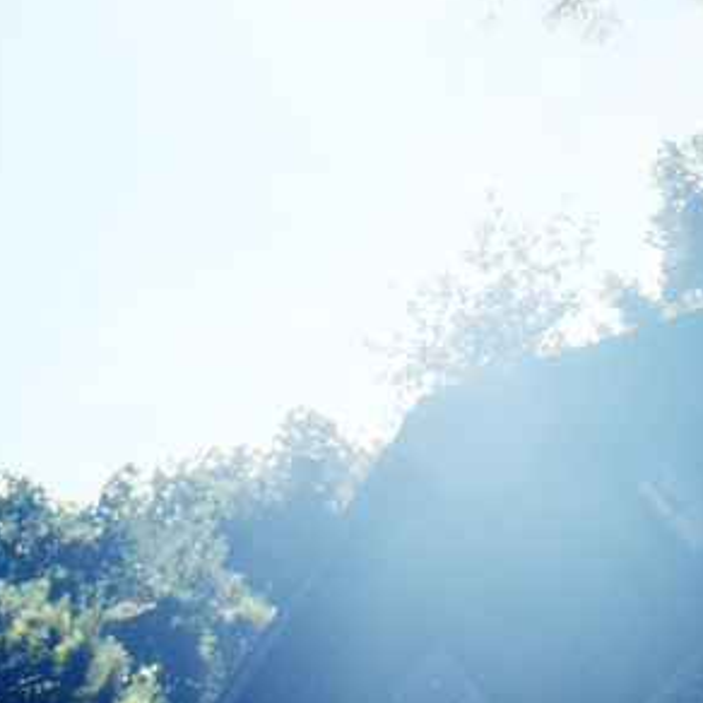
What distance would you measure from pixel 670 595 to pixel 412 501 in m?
4.34

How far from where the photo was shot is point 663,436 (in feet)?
42.2

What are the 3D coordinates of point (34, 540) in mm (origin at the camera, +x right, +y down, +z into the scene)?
(-18815, 11253, 51263)

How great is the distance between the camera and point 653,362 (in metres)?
13.3

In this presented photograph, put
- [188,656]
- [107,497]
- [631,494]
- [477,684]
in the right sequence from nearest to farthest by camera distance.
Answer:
[477,684], [631,494], [188,656], [107,497]

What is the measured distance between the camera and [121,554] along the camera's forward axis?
55.6 meters

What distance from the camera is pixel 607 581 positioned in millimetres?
12149

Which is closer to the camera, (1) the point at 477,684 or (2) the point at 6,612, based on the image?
(1) the point at 477,684

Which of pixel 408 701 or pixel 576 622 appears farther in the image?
pixel 408 701

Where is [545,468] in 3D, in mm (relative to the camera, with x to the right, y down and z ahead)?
(3341, 1915, 12806)

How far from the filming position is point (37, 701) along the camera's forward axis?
40.2m

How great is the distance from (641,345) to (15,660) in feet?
120

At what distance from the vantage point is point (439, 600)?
40.2 ft

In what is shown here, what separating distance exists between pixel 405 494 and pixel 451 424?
1395 mm

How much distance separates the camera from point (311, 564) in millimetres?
11967

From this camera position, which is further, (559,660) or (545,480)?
(545,480)

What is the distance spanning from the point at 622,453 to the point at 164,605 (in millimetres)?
43369

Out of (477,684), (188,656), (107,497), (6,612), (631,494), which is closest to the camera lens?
(477,684)

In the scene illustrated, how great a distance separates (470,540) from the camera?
12.5 metres

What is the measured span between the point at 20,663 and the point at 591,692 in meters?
35.5

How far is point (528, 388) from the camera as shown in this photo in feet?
43.6

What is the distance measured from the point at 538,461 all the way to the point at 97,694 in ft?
98.5

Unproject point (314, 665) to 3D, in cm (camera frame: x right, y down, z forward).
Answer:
(-43, 462, 1207)
